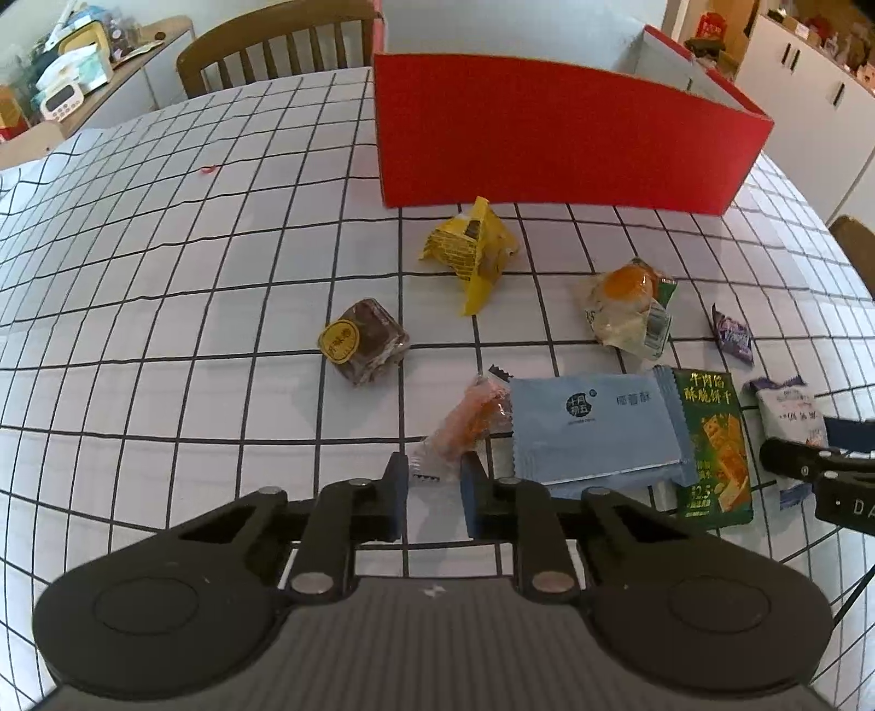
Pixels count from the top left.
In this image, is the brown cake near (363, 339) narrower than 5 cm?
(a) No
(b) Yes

b

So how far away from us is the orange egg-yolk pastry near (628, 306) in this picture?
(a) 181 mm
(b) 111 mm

a

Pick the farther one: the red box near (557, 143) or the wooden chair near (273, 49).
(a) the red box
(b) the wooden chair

b

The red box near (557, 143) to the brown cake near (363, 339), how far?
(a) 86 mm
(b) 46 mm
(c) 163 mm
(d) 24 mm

c

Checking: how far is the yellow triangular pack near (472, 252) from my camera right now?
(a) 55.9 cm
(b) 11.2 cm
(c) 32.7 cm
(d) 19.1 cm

d

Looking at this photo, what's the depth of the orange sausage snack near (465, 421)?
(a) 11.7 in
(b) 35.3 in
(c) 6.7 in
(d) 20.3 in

c

